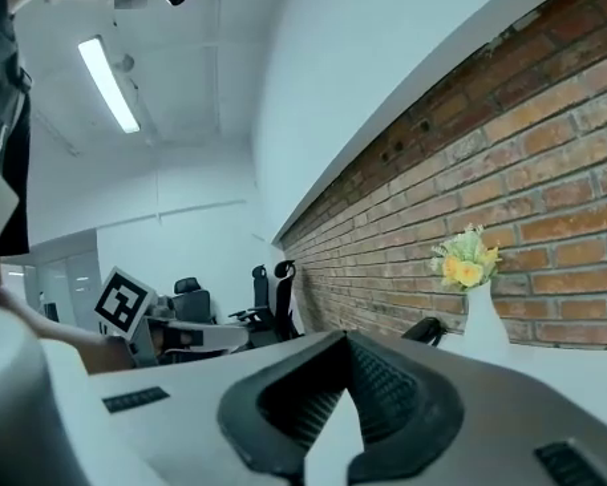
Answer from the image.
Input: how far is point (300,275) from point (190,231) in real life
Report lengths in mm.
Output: Just about 1598 millimeters.
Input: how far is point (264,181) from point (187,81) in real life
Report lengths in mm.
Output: Just about 1419 millimeters.
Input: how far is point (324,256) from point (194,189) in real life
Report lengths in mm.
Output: Just about 2243 millimeters.
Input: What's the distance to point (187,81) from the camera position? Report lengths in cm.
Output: Maybe 172.3 centimeters.
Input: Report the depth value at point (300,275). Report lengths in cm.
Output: Estimated at 204.9 centimeters.
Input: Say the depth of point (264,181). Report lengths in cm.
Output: It's roughly 213.6 centimeters from the lens.
